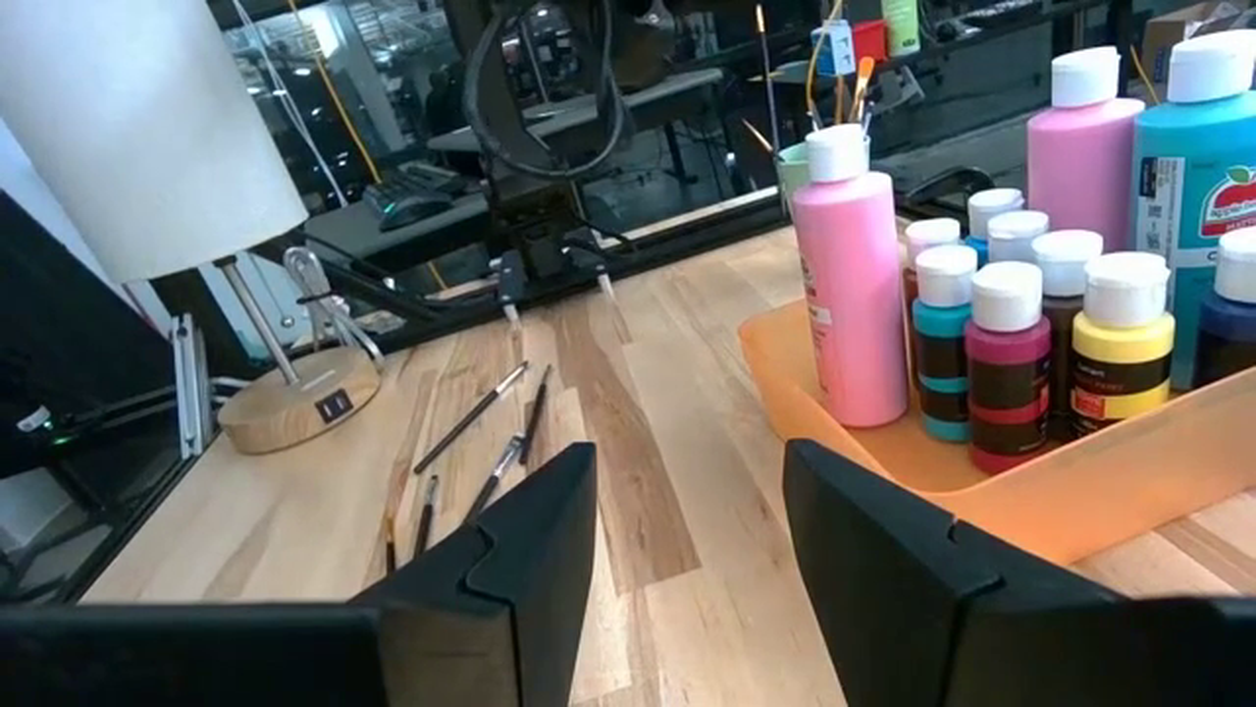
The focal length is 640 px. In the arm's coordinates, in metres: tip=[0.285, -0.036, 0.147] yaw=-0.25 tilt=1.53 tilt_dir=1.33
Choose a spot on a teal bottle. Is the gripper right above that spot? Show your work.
Teal bottle: at (1198, 130)
Where the gripper would land: below the image
Offset right in the image ≈ 0.228 m
Offset up in the image ≈ 0.190 m
Image right, in the arm's axes = (cos(yaw), sin(yaw)) = (cos(-0.25), sin(-0.25)) = (0.969, -0.247)
Image up, in the arm's axes = (-sin(yaw), cos(yaw)) = (0.247, 0.969)
Move = offset right · image right + offset up · image up = 0.228 · (0.969, -0.247) + 0.190 · (0.247, 0.969) = (0.268, 0.128) m
Target = tip + move = (0.285, -0.036) + (0.268, 0.128) = (0.553, 0.092) m
Distance to move = √(0.268² + 0.128²) = 0.297 m
Lined up (within 0.02 m)? 0.297 ≥ 0.02, so no
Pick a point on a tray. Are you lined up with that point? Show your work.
Tray: at (1162, 464)
Where the gripper would land: below the image
Offset right in the image ≈ 0.159 m
Offset up in the image ≈ 0.109 m
Image right, in the arm's axes = (cos(yaw), sin(yaw)) = (cos(-0.25), sin(-0.25)) = (0.969, -0.247)
Image up, in the arm's axes = (-sin(yaw), cos(yaw)) = (0.247, 0.969)
Move = offset right · image right + offset up · image up = 0.159 · (0.969, -0.247) + 0.109 · (0.247, 0.969) = (0.181, 0.066) m
Target = tip + move = (0.285, -0.036) + (0.181, 0.066) = (0.466, 0.030) m
Distance to move = √(0.181² + 0.066²) = 0.193 m
Lined up (within 0.02 m)? 0.193 ≥ 0.02, so no
